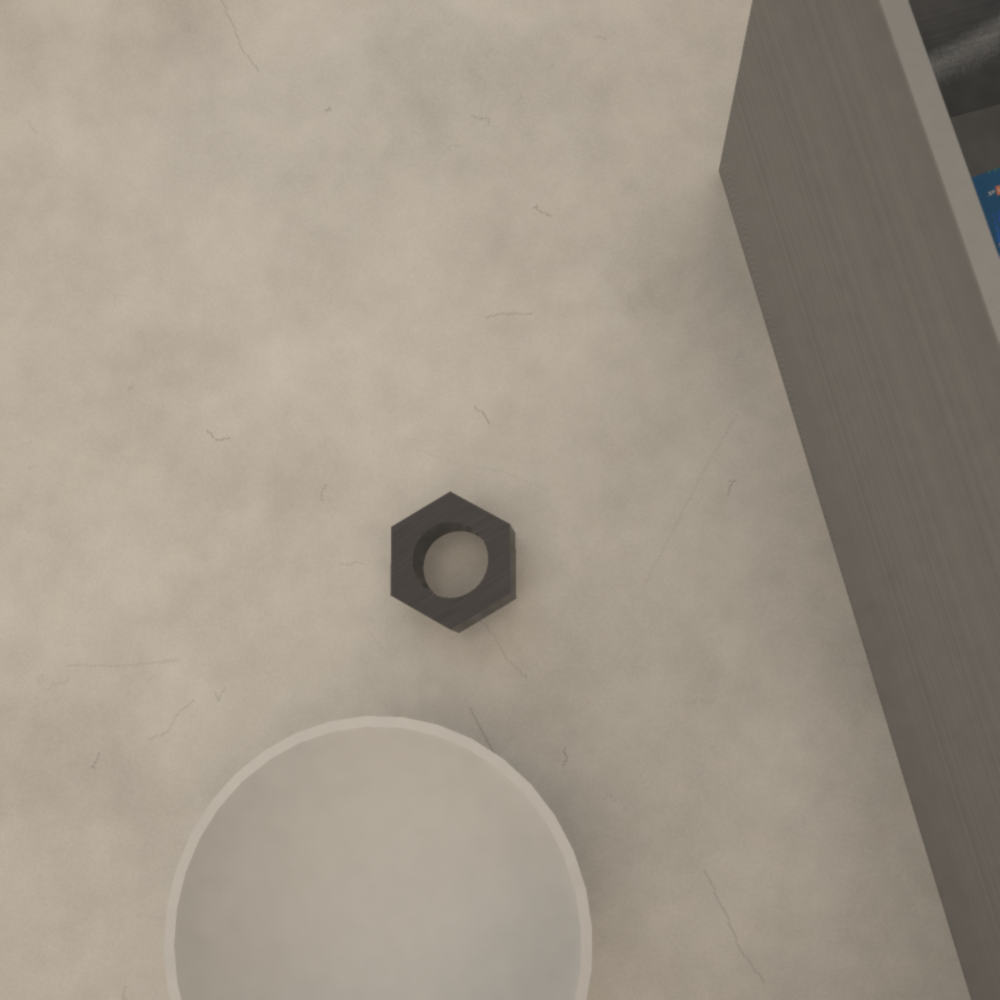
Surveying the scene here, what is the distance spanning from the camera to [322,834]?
1.149ft

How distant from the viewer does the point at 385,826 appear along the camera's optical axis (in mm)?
351

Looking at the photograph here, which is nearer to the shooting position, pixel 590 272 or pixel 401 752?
pixel 401 752

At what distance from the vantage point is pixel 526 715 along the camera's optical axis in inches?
14.05

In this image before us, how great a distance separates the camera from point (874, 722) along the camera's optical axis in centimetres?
34.5

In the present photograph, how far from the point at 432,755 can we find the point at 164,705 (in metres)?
0.100

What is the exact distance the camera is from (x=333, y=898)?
13.74 inches

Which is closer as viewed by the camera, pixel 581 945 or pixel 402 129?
pixel 581 945

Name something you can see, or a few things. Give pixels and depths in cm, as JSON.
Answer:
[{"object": "nut", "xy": [418, 543], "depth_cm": 35.2}]

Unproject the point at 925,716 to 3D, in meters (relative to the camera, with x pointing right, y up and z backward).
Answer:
(0.117, -0.059, -0.299)

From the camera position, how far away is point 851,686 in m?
0.348

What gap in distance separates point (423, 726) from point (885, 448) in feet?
0.480

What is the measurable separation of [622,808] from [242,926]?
0.123 meters

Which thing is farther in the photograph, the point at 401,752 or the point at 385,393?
the point at 385,393

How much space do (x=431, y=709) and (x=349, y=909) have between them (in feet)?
0.222

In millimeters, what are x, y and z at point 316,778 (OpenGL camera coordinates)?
(-57, -87, -340)

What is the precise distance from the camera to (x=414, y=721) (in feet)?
1.021

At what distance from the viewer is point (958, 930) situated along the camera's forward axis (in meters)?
0.323
